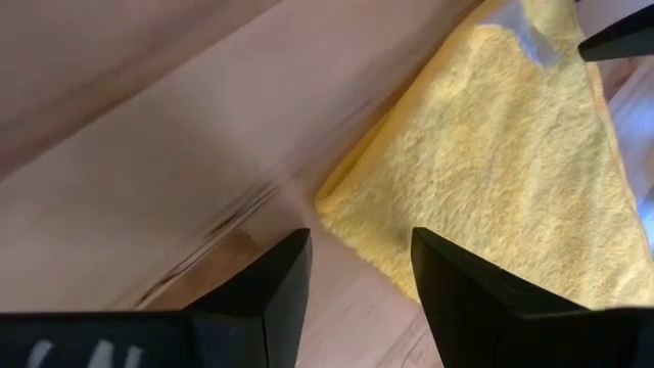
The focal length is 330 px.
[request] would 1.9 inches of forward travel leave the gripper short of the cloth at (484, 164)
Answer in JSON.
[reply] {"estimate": false}
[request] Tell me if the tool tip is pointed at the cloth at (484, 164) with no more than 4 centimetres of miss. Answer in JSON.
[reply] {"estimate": false}
